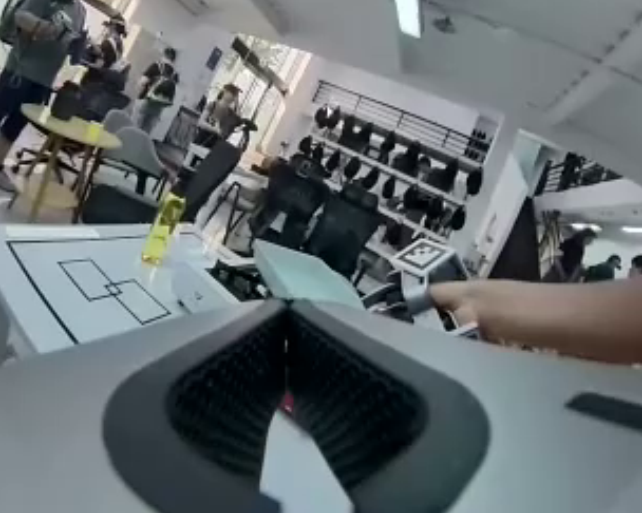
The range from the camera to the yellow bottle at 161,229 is 58 cm.
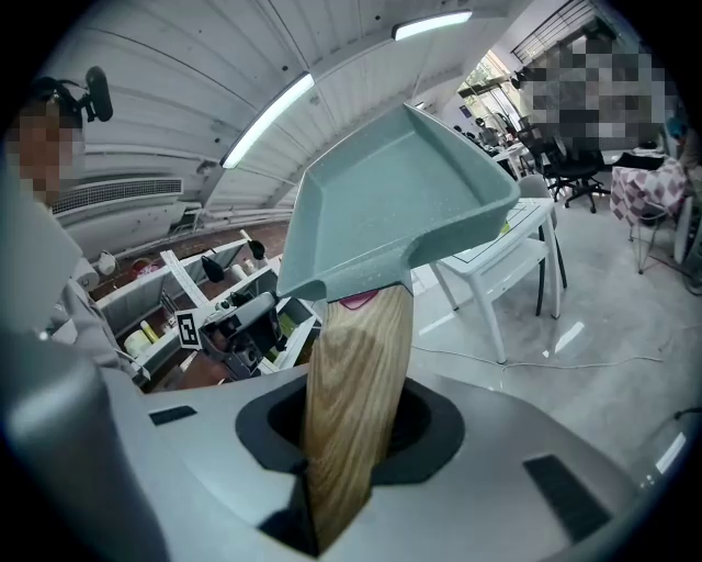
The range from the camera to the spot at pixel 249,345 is 27 cm.
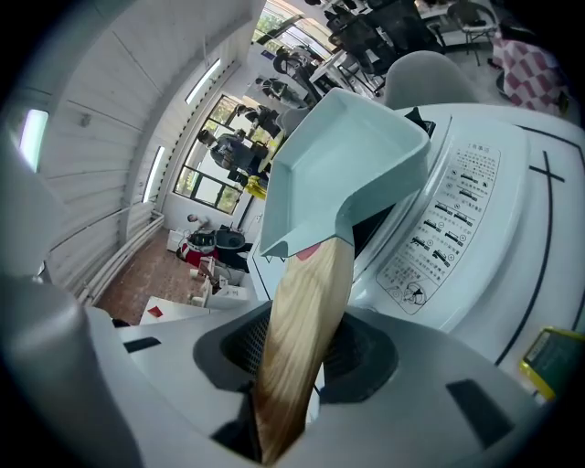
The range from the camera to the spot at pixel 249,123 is 366 cm.
